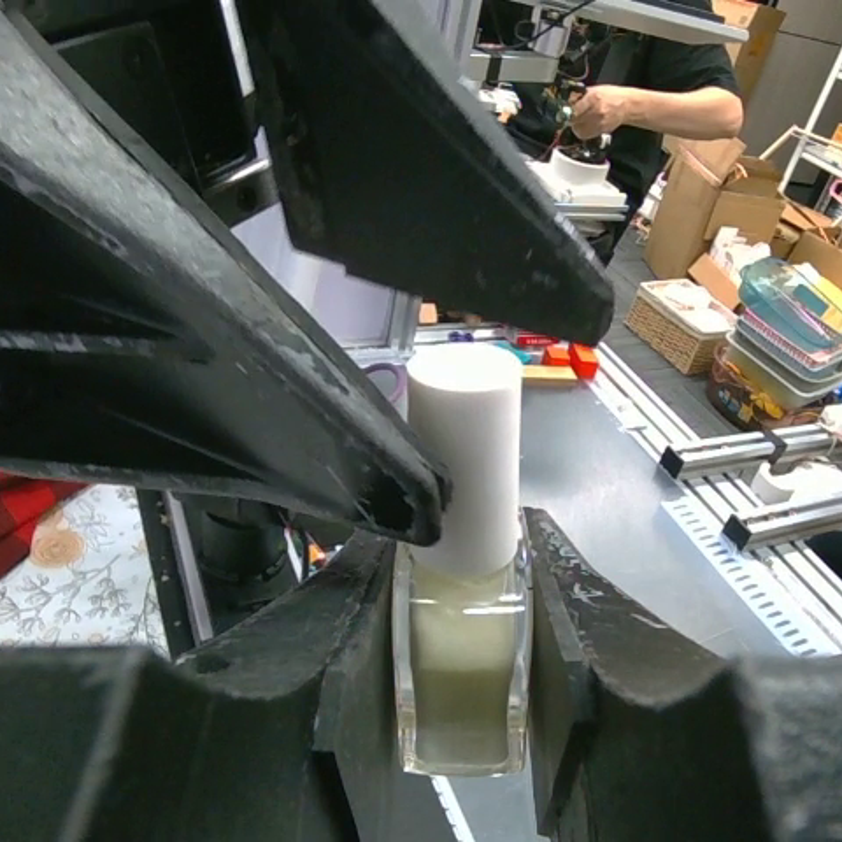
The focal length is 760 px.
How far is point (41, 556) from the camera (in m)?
0.576
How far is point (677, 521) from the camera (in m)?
0.775
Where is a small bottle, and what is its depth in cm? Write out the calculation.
Location: (462, 621)
Endpoints: (397, 559), (525, 559)
Apparent span = 525 - 397 = 128 px
Physical span ≈ 2.0 cm
Depth = focal length × physical span / apparent span = 760 × 2.0 / 128 = 11.9 cm
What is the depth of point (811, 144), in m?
4.086
